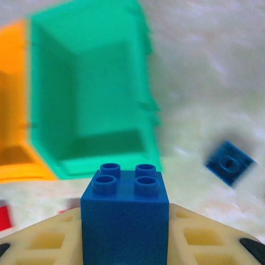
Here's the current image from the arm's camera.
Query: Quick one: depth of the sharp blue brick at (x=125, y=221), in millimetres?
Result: 72
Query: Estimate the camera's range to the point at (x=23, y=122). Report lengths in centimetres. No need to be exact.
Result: 31
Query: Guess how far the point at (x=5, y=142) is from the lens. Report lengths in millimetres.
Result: 305
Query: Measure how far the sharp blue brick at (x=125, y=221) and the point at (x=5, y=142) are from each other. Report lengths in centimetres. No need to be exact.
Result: 30
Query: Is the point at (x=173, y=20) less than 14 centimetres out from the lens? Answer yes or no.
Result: No.
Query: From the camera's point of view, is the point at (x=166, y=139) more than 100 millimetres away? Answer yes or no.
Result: Yes.
